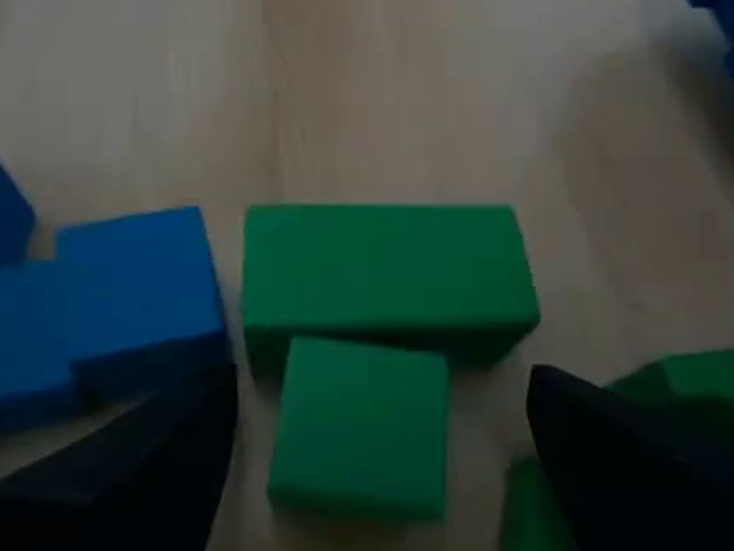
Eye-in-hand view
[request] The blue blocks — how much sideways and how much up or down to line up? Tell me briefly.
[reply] 6.7 centimeters to the left and 1.3 centimeters up, then it's aligned.
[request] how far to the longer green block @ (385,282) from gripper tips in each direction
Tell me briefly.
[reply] Move the gripper 0.0 centimeters to the right, 2.1 centimeters up and 0.4 centimeters forward.
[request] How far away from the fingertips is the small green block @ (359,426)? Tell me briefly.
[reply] That's about 1.9 centimeters.
